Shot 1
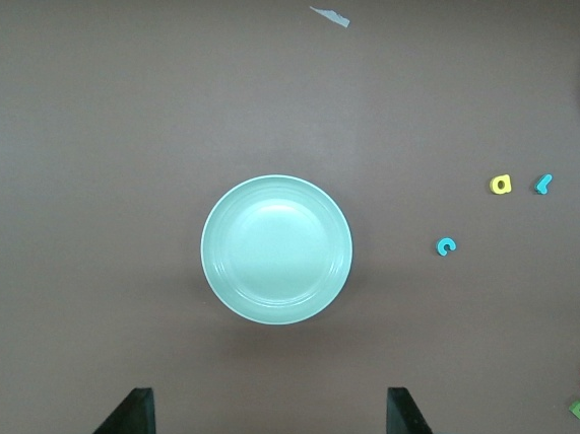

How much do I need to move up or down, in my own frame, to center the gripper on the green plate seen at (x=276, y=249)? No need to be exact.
3 centimetres up
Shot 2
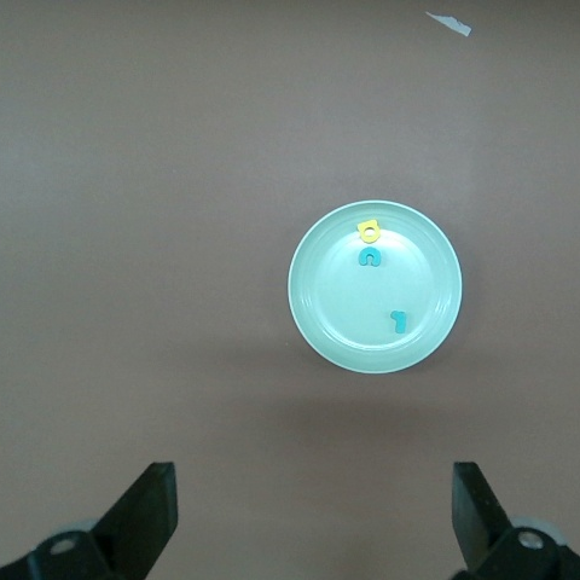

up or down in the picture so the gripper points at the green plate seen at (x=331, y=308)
up
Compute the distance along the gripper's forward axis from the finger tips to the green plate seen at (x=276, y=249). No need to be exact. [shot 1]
37 centimetres
